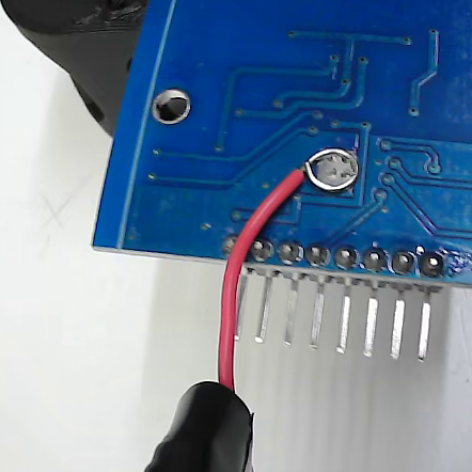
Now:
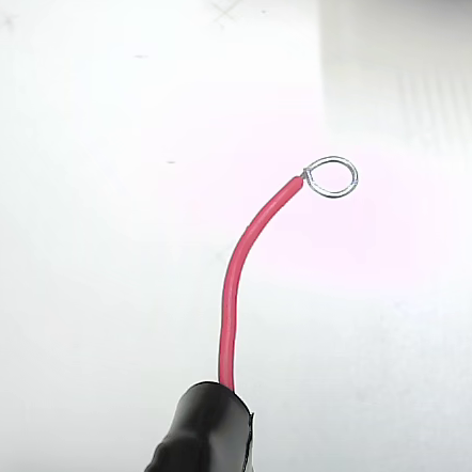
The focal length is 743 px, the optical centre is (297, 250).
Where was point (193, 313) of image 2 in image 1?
out of view
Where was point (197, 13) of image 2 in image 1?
[25, 212]
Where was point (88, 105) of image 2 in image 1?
out of view
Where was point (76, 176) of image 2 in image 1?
out of view
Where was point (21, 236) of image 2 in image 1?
out of view
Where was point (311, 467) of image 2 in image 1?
out of view
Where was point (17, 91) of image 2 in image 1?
out of view
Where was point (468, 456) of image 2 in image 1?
out of view
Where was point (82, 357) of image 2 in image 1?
out of view
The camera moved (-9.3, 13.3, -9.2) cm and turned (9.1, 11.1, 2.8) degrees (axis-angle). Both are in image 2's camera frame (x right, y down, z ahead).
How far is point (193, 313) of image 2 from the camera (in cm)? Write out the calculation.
Match in image 1: out of view, so can't triangulate
Estimated depth ≈ 24.8 cm
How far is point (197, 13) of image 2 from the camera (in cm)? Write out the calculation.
Match in image 1: (25, 212)
Lens distortion: too large to triangulate
Estimated depth ≈ 30.7 cm
